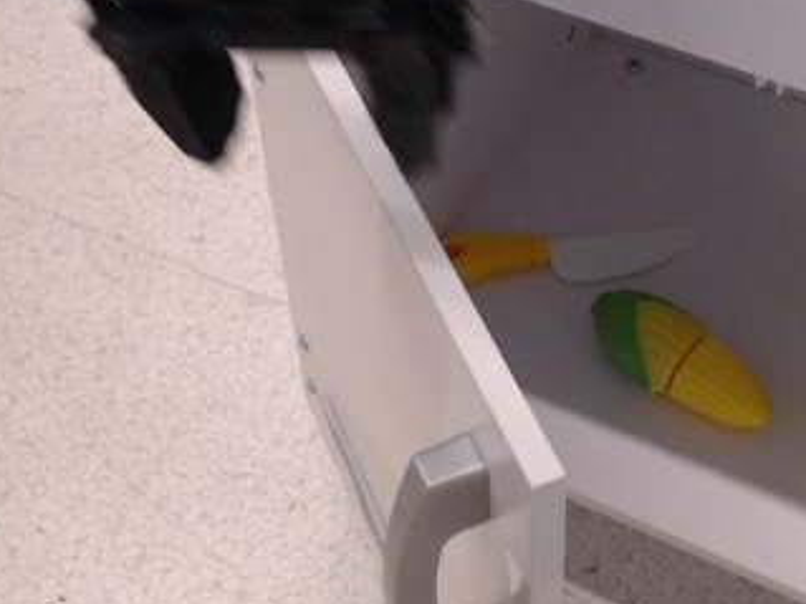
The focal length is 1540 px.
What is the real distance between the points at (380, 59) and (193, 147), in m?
0.073
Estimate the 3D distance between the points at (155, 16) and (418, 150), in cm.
7.4
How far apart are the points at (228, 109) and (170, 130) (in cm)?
2.4
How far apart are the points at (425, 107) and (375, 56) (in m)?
0.019
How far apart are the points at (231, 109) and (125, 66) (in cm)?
4.7
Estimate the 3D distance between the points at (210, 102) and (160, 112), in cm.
1.8
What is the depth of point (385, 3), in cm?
36.2
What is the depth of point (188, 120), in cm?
39.6
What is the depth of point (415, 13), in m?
0.359
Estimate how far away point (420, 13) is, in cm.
35.8
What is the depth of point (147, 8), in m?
0.379
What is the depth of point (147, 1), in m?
0.379
